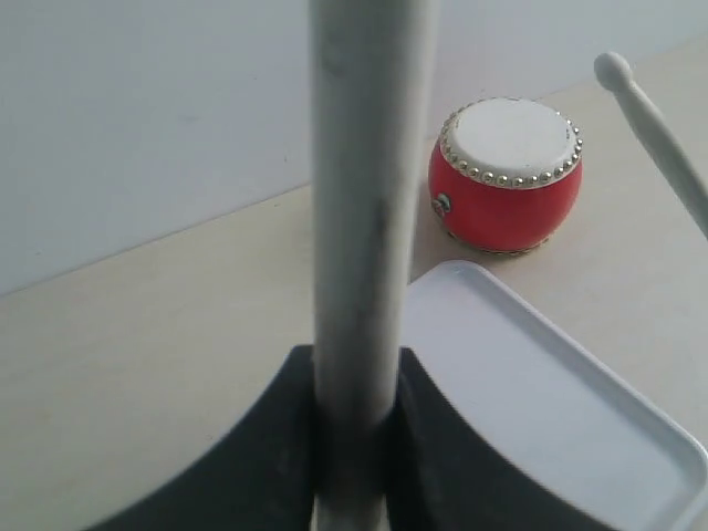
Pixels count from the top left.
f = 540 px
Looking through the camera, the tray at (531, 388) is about 46 centimetres away.
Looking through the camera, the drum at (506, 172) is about 49 centimetres away.
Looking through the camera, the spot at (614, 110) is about 69 centimetres away.
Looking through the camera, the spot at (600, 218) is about 58 centimetres away.
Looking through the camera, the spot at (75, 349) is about 52 centimetres away.
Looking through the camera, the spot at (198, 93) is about 52 centimetres away.
